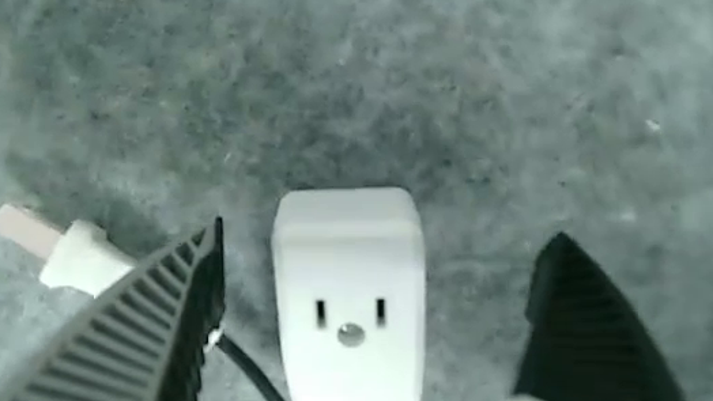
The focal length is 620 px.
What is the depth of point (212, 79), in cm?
12.5
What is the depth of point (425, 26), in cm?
11.8
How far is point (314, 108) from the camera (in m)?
0.125
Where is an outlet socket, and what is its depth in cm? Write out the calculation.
Location: (347, 306)
Edge pixels: (278, 322), (424, 318)
Size in the image = sqrt((424 - 278)^2 + (322 - 318)^2) = 146 px
Real size ≈ 2.8 cm
Distance from the camera = focal length * real size / size in the image = 620 * 2.8 / 146 = 11.9 cm
